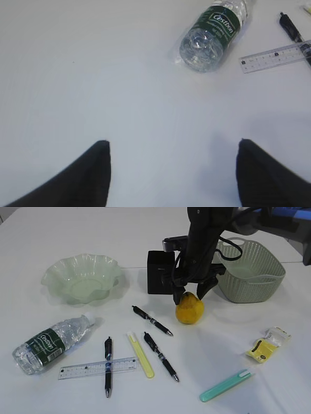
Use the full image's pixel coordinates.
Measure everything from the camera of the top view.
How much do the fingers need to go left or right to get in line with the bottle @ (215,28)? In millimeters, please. Estimate: 61 mm to the right.
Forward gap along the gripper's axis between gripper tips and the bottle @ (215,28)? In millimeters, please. About 265 mm.
